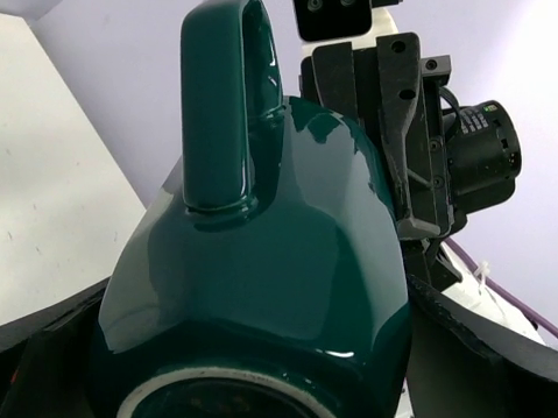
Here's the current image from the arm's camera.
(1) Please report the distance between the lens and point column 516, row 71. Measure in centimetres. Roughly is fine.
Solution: 71 centimetres
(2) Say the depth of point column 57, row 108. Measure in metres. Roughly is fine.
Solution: 0.70 metres
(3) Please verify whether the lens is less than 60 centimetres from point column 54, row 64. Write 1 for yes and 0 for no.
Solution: 0
